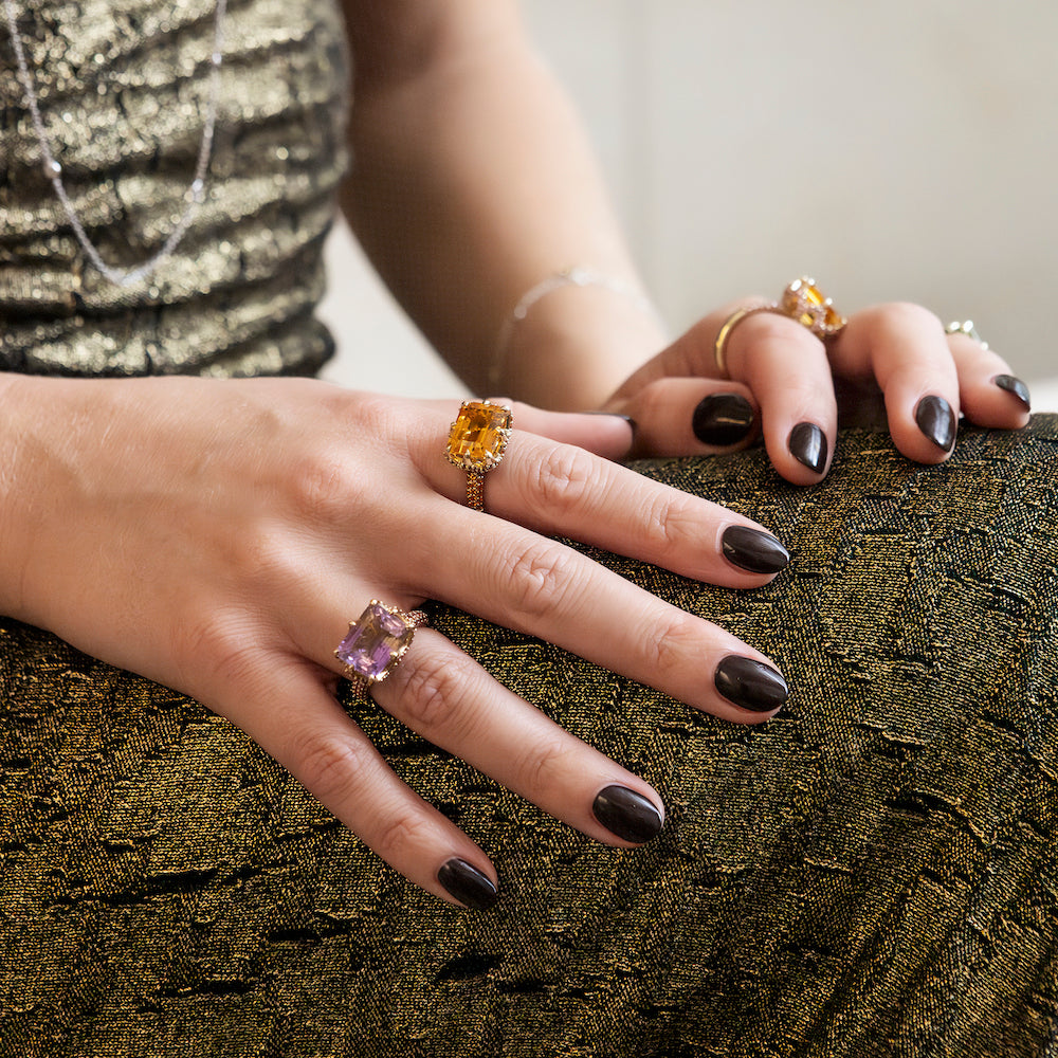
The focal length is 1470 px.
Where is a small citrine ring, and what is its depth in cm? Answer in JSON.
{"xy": [791, 307], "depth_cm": 33.8}
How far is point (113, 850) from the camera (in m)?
0.272
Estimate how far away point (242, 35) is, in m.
0.420
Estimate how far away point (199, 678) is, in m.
0.279
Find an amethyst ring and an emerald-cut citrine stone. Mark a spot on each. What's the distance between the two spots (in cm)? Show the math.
Amethyst ring: at (377, 643), depth ≈ 27.2 cm
Emerald-cut citrine stone: at (479, 436), depth ≈ 29.0 cm
Offset across the image ≈ 4.4 cm
Depth offset = 29.0 − 27.2 = 1.8 cm
Total distance = √(offset across the image² + depth offset²) = √(4.4² + 1.8²) = 4.8 cm
